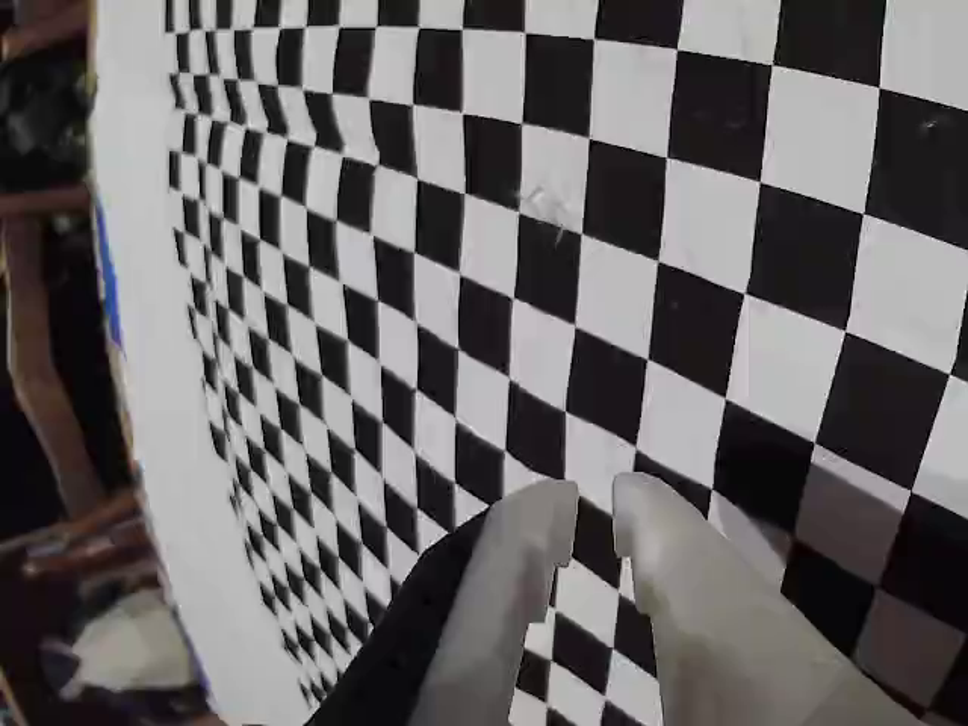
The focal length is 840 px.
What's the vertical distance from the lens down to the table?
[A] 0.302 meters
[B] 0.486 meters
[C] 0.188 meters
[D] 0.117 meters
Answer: D
